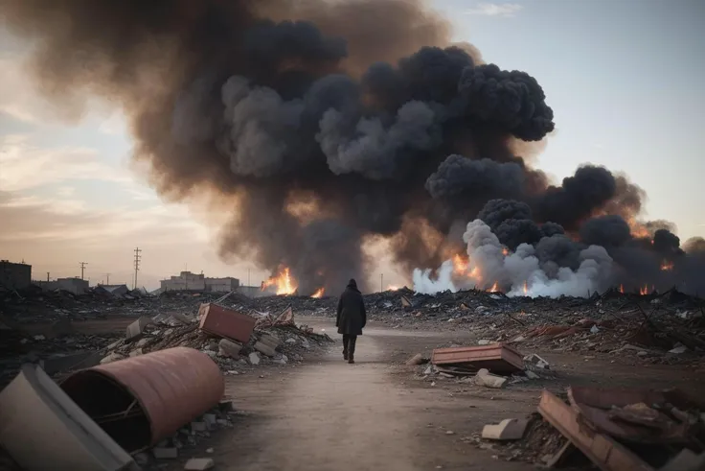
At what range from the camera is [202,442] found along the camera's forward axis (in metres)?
6.11

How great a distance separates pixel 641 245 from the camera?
5869 cm

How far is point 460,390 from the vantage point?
9352 millimetres

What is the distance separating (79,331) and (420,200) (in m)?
41.0

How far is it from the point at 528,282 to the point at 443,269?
9.17 m

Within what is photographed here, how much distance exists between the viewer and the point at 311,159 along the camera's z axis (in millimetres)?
58031

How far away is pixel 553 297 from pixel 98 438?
129ft

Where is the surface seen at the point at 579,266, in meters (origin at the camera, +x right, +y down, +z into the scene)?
(17.45, 2.36, 46.91)

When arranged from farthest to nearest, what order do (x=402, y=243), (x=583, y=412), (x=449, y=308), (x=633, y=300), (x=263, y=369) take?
(x=402, y=243) > (x=449, y=308) > (x=633, y=300) > (x=263, y=369) > (x=583, y=412)

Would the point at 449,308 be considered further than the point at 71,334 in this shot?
Yes

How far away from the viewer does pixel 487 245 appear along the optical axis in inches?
1811

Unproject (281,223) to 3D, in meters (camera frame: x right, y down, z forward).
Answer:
(-6.93, -1.21, 59.09)

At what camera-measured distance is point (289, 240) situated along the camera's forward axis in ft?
195

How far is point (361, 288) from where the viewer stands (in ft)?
196

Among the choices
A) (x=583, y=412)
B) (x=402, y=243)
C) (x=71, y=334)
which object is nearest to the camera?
(x=583, y=412)

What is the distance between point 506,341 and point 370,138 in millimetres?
36386

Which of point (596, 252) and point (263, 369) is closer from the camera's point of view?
point (263, 369)

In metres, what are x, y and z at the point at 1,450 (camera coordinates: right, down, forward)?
(-2.79, 1.70, 4.83)

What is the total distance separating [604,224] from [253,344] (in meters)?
47.0

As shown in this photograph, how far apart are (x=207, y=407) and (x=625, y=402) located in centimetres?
423

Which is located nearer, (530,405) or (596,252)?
(530,405)

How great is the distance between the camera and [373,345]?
18.7 meters

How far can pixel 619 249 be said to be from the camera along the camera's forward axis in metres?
54.3
